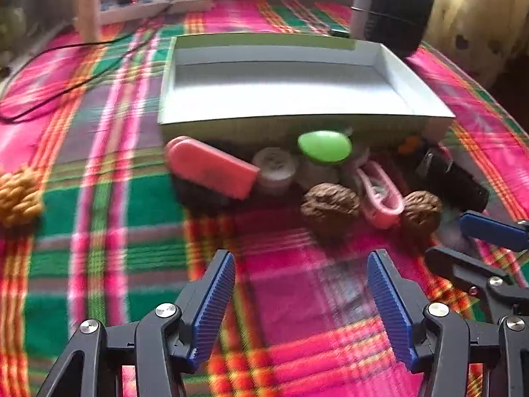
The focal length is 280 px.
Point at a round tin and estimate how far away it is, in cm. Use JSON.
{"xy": [275, 166], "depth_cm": 16.4}
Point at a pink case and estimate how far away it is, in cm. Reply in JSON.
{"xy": [212, 166], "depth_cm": 12.9}
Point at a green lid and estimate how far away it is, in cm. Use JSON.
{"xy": [324, 146], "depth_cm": 16.6}
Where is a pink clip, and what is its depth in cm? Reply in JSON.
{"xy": [380, 193], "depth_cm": 17.4}
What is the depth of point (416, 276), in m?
0.15
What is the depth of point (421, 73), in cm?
36.5
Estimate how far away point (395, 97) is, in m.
0.29
